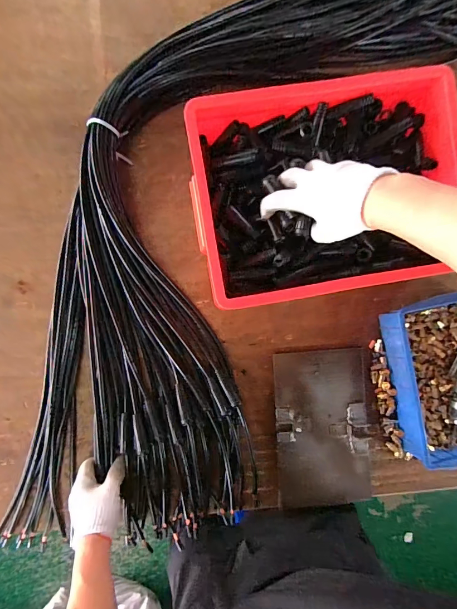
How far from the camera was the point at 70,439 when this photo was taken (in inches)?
23.43

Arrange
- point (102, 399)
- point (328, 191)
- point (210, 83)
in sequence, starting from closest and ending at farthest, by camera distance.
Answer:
point (328, 191) < point (102, 399) < point (210, 83)

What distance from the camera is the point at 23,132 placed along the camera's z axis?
640 millimetres

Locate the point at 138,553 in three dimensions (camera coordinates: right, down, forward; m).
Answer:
(-0.382, 1.061, 1.317)

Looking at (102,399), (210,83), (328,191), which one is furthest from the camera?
(210,83)

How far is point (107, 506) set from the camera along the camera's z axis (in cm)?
51.2

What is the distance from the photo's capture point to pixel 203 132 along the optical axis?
1.899 feet

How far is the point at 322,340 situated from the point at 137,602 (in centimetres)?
126.1

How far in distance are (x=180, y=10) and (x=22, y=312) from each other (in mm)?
613

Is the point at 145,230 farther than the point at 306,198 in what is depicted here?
Yes

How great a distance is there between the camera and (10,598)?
1.273 metres

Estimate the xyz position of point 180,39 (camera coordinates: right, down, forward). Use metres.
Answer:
(-0.080, -0.419, 0.598)

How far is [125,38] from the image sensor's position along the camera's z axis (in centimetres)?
65.3

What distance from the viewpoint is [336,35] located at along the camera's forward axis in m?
0.663

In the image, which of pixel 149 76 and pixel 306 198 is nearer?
pixel 306 198

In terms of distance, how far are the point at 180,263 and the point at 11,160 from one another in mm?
360

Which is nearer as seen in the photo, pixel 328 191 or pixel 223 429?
pixel 328 191

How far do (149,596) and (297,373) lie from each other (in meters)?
1.192

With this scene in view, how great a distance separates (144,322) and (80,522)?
0.338m

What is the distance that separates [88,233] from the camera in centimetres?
58.9

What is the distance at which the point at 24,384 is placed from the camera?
0.606 meters

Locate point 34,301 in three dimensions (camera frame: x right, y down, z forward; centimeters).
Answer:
(-35.4, 0.1, 61.1)

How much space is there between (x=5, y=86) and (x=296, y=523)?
3.108ft
